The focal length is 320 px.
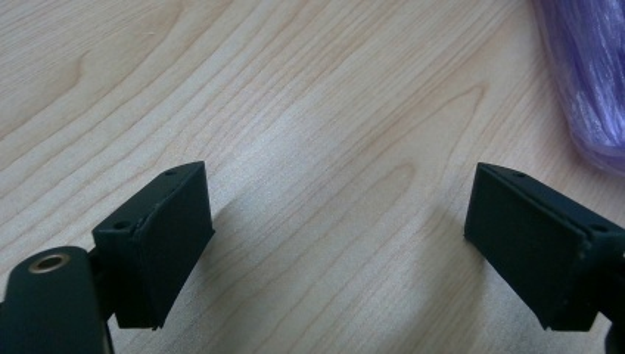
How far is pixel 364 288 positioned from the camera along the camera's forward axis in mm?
97

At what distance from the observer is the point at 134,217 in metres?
0.063

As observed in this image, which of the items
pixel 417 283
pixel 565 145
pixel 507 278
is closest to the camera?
pixel 507 278

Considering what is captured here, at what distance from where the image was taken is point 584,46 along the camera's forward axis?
13.2 cm

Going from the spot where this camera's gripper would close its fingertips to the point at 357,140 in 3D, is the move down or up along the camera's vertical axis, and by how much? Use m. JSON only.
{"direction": "up", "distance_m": 0.021}

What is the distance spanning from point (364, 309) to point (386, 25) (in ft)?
0.398

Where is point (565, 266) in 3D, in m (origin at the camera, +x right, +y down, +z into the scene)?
(0.048, 0.017, 0.061)

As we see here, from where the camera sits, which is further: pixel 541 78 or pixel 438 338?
pixel 541 78

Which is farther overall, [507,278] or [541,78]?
[541,78]

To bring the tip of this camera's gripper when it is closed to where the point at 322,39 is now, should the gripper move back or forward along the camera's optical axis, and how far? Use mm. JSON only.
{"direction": "forward", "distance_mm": 28}

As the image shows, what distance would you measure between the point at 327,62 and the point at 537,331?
119mm

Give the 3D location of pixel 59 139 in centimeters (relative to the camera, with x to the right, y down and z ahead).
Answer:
(-9.5, -1.4, 11.9)

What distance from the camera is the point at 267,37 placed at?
0.467 ft

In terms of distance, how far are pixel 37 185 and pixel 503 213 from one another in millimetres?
147

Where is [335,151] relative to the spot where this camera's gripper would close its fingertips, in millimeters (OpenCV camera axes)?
(-1, -17, 4)

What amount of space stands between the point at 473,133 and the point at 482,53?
0.043 m

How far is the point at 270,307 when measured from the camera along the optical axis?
0.309 feet

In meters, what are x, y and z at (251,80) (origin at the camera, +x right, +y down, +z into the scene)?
(-0.025, -0.040, 0.132)

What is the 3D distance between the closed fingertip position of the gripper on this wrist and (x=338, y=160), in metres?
0.014

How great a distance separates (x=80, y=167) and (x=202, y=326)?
0.240ft

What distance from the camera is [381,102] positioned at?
12.7 cm

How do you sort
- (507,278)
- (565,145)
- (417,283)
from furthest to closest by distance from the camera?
1. (565,145)
2. (417,283)
3. (507,278)

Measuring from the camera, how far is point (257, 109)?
125 mm

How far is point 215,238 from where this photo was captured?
0.339 feet

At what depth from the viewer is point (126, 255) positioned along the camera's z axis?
0.060m

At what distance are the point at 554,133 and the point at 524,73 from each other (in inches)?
1.19
